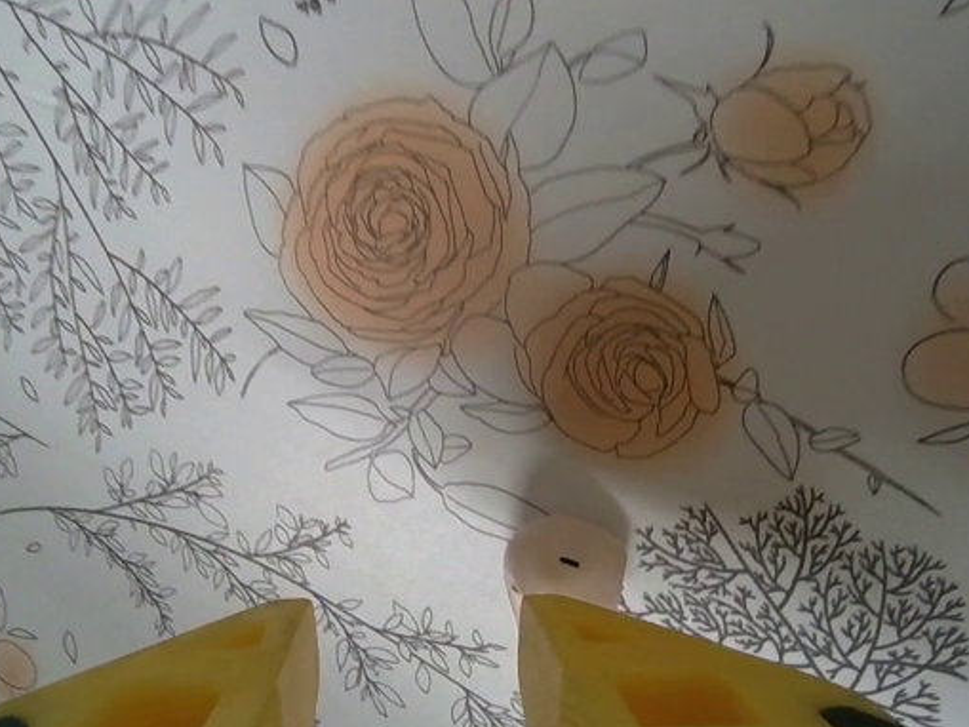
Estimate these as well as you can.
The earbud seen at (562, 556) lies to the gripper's right.
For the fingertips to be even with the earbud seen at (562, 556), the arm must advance 14 mm.
